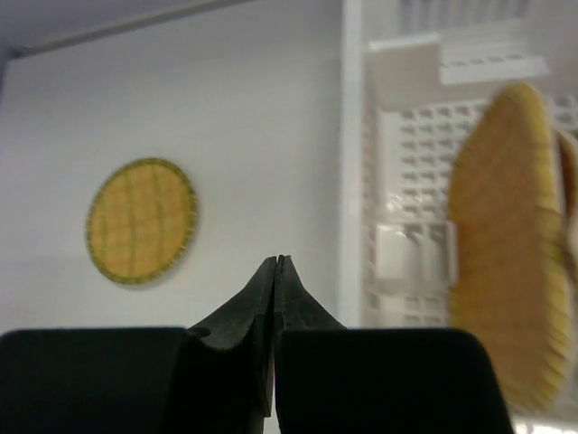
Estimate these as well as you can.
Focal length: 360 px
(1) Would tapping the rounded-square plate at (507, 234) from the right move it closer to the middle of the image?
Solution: yes
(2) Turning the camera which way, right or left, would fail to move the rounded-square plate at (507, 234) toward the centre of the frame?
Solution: left
